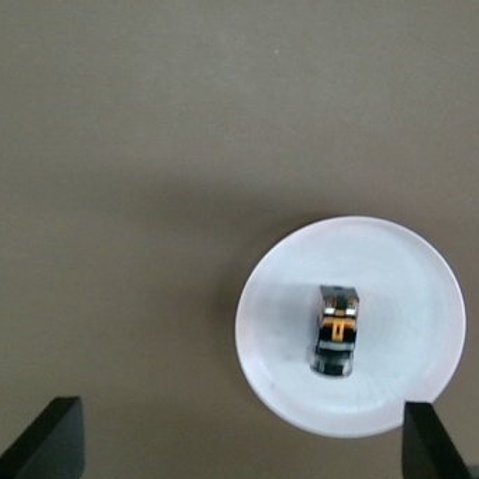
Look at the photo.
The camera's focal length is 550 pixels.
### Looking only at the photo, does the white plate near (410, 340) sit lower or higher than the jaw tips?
higher

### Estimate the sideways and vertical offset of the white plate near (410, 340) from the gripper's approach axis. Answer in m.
0.119 right and 0.077 down

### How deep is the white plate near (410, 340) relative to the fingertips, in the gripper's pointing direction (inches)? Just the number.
11.2

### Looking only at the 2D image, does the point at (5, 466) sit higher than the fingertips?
no

